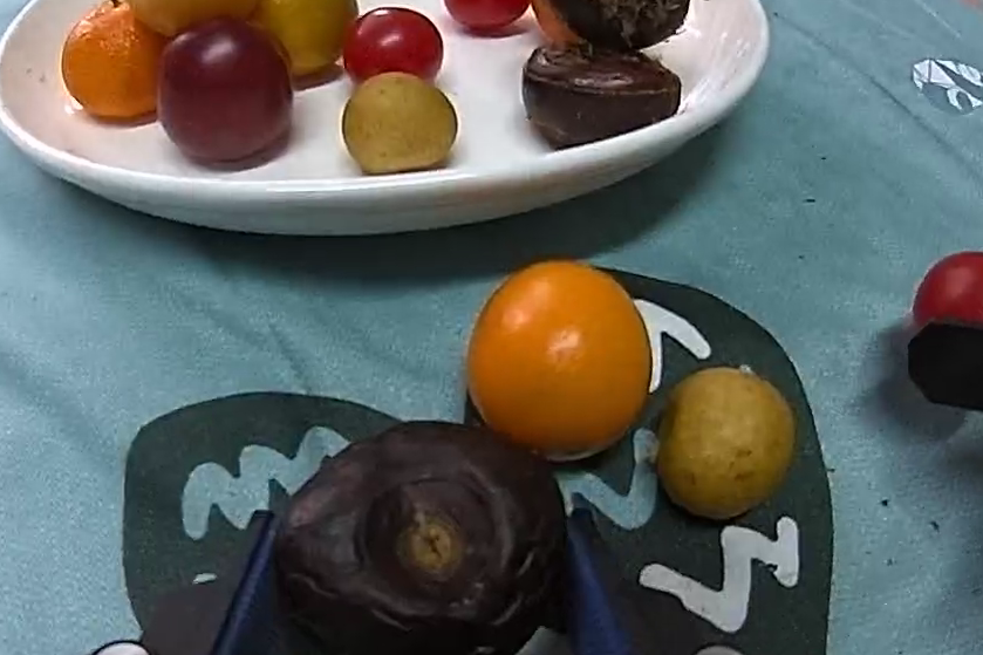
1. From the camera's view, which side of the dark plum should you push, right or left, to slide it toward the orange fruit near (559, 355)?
Left
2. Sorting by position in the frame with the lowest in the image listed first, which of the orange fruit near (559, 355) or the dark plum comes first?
The orange fruit
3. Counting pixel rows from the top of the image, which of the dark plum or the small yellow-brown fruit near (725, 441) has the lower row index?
The dark plum
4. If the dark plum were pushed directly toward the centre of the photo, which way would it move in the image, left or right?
Right
